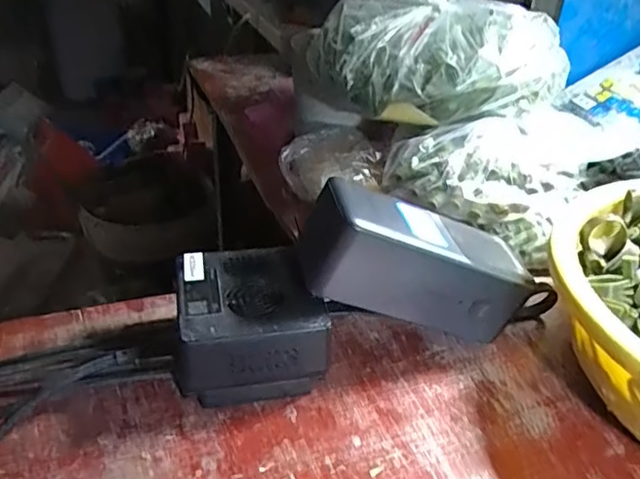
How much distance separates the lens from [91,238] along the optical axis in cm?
120.1

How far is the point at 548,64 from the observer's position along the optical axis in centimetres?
42.1

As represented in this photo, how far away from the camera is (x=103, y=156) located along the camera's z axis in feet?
6.815

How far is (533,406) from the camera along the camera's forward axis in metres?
0.313

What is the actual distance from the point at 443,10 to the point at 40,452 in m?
0.408

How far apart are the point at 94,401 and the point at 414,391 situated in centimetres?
17.2

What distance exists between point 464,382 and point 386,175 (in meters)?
0.174

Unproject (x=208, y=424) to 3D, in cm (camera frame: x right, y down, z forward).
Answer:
(-5.7, 9.5, 29.2)

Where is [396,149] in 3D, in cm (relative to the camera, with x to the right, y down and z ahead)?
(5.8, -6.9, 43.3)

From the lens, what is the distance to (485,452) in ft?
0.942

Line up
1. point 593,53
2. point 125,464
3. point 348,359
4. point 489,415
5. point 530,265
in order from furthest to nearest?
point 593,53 > point 530,265 > point 348,359 > point 489,415 > point 125,464

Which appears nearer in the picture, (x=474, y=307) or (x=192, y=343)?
(x=192, y=343)

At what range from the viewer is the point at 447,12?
447mm

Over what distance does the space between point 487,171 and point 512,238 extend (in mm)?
50

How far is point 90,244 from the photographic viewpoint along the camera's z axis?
1222 mm

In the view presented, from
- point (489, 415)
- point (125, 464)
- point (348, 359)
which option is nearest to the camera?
point (125, 464)

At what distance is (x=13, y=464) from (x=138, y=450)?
5.7 cm

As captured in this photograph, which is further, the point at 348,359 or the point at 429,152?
the point at 429,152

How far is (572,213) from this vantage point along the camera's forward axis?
33.3cm

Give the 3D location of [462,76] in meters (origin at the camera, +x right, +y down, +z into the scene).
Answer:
(0.100, -0.115, 0.402)

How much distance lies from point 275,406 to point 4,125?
120.3 centimetres

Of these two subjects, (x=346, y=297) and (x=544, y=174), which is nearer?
(x=346, y=297)

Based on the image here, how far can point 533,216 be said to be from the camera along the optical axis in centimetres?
39.9
